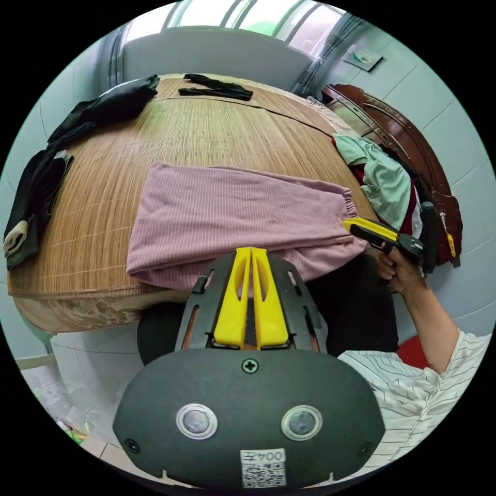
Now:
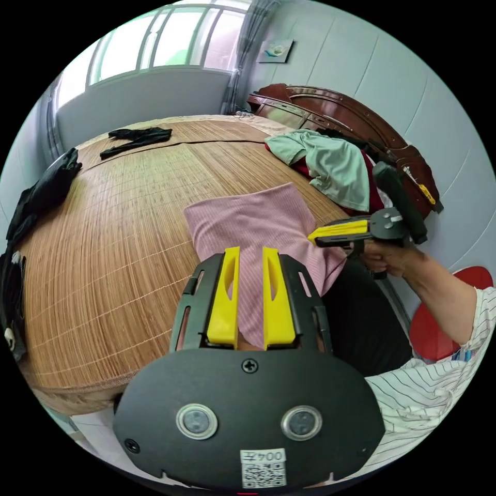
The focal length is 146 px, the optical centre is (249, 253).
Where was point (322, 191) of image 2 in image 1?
[368, 198]
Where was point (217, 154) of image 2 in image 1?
[292, 130]
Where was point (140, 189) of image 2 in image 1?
[227, 133]
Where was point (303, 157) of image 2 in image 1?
[362, 164]
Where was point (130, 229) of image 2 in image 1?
[220, 160]
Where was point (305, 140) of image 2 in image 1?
[369, 150]
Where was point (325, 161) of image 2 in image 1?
[380, 175]
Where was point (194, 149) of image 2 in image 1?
[273, 117]
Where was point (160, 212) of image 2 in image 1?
[248, 158]
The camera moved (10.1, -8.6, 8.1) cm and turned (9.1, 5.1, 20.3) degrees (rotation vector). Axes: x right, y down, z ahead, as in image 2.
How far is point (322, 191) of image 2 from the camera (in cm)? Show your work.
Match in image 1: (368, 198)
Lens distortion: too large to triangulate
Depth by eye ~ 57.5 cm
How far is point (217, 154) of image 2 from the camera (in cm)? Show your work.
Match in image 1: (292, 130)
Lens distortion: too large to triangulate
Depth by eye ~ 56.5 cm
